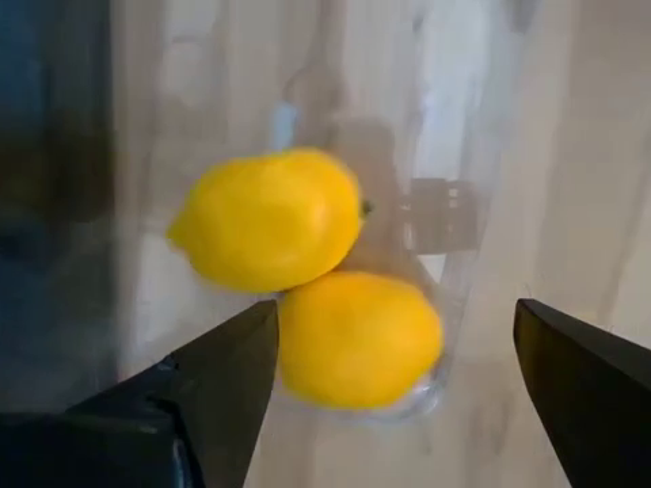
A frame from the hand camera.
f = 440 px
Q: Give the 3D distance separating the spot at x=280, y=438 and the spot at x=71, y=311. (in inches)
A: 4.6 in
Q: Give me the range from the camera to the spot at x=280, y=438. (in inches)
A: 8.7 in
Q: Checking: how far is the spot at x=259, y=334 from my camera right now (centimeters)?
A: 9.0 cm
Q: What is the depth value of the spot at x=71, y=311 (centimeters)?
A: 21.8 cm
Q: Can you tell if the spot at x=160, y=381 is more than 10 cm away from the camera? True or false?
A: false
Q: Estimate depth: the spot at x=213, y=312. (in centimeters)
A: 21.1 cm
